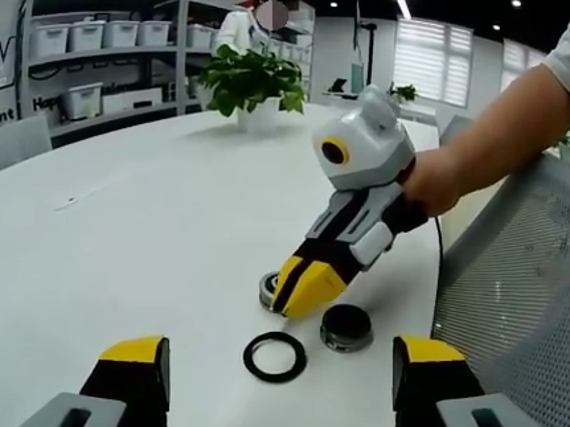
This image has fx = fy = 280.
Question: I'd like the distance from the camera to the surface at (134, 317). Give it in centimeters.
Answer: 22 cm.

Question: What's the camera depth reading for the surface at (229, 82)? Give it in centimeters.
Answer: 80 cm.

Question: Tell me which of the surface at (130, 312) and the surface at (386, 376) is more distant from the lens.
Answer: The surface at (130, 312).

